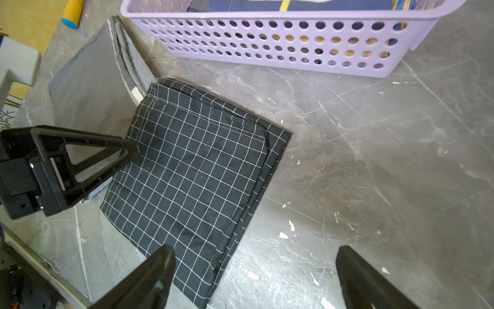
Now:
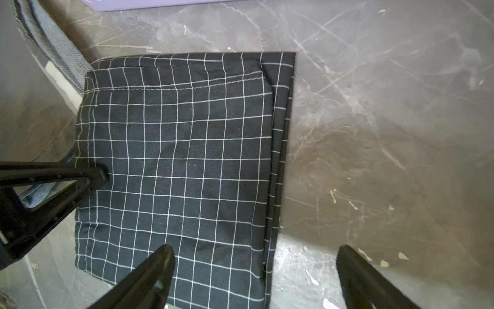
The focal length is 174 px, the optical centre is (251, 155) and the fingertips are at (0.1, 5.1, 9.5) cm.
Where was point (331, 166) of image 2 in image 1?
[336, 194]
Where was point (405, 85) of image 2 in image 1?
[393, 145]
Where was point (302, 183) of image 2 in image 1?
[314, 204]
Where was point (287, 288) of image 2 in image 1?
[294, 285]
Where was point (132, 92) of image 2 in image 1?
[179, 110]
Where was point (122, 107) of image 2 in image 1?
[168, 117]
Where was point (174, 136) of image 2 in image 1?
[196, 151]
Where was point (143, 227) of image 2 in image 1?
[153, 202]
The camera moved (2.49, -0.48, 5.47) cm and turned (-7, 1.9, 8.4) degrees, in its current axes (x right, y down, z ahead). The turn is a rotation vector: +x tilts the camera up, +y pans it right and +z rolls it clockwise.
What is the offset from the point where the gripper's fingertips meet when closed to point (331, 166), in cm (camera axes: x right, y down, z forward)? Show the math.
Same point in image 1: (336, 194)
Lens distortion: small
With the camera's turn undone = (336, 194) rotated by (7, -1.9, -8.4) degrees = (331, 160)
Disparity in y = 160 - 166 = -6 px, too small to triangulate
Depth by eye ≈ 13.6 cm
Right of the camera = (x - centre x) × depth / focal length = (331 - 251) × 13.6 / 174 = 6.3 cm
Down from the camera = (y - centre y) × depth / focal length = (166 - 155) × 13.6 / 174 = 0.9 cm
From the fingertips = (right, down, depth) - fingertips = (6.3, 0.9, 13.6) - (0.1, 5.1, 9.5) = (6.2, -4.2, 4.1) cm
If I closed now, would that point be between the fingertips? no
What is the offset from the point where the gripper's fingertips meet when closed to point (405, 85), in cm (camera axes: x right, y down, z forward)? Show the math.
Same point in image 1: (393, 145)
Lens distortion: small
With the camera's turn undone = (393, 145) rotated by (7, -1.9, -8.4) degrees = (382, 104)
Disparity in x = 382 - 405 = -23 px
Pixels from centre = 382 - 251 = 131 px
Depth = (focal length × move right - pixels from centre × move ahead) / disparity = (174 × 2.49 - 131 × 5.47) / (-23) = (433.26 - 716.57) / (-23) = -283.31 / (-23) = 12.3 cm
Right of the camera ≈ 10.9 cm
Down from the camera ≈ -4.7 cm
From the fingertips = (right, down, depth) - fingertips = (10.9, -4.7, 12.3) - (0.1, 5.1, 9.5) = (10.8, -9.8, 2.8) cm
If I closed now, would that point be between the fingertips? no
